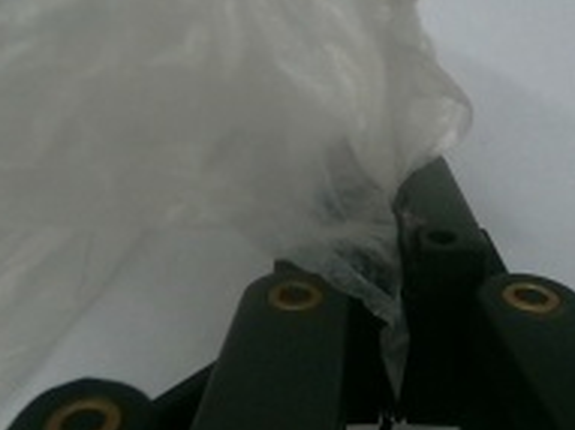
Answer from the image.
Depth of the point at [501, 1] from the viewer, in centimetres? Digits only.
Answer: 15.0
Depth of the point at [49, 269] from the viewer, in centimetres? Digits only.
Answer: 10.4
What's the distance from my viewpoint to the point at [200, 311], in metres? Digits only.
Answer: 0.100
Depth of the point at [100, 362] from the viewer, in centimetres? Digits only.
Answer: 9.7
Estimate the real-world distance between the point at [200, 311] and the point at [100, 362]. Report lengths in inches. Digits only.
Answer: 0.6
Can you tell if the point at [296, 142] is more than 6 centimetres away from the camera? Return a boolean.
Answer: true
